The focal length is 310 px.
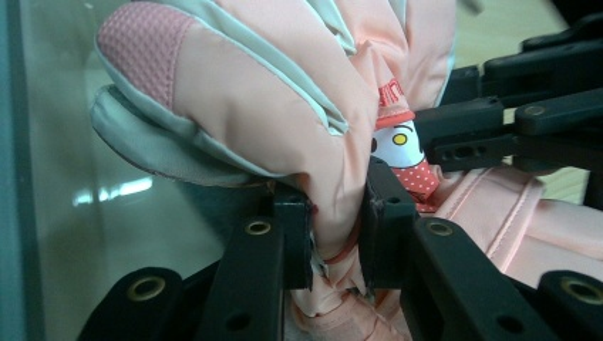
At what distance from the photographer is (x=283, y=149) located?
68 mm

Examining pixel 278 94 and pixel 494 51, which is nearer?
pixel 278 94

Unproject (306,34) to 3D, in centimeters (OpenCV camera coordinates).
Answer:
(0.1, -3.1, 6.9)

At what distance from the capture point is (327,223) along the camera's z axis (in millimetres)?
82

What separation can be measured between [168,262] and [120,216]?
0.034m

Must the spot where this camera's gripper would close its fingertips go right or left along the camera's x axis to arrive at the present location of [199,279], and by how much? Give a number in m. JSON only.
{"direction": "left", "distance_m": 0.031}

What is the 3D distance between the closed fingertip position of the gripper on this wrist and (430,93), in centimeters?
5.6

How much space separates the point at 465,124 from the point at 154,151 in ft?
0.337

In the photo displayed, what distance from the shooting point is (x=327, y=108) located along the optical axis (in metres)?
0.073

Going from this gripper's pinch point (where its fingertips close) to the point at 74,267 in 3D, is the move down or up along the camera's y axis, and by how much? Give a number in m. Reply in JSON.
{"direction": "down", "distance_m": 0.035}

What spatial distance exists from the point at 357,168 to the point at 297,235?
23 millimetres

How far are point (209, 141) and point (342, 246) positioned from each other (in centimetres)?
4.8

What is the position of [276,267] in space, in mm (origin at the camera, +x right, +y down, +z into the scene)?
(-5, 18, 57)

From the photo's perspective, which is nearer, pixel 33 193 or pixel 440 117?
pixel 33 193

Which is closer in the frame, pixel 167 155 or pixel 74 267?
pixel 167 155

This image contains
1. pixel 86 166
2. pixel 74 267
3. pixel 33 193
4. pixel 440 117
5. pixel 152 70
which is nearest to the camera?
pixel 152 70

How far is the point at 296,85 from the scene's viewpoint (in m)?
0.069

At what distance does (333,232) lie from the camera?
0.277 feet

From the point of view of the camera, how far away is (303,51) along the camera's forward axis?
0.226ft

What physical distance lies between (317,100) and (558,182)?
393 millimetres

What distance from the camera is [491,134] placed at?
0.369ft

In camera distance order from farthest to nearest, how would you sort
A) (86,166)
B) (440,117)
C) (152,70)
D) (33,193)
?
(86,166) → (440,117) → (33,193) → (152,70)

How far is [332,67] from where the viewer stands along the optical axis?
0.073 meters

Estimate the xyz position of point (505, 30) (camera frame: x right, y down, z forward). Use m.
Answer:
(0.297, -0.205, 0.446)

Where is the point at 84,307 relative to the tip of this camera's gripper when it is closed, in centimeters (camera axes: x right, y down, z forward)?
(-10.3, 5.2, 1.8)

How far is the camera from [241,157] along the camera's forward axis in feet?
0.227
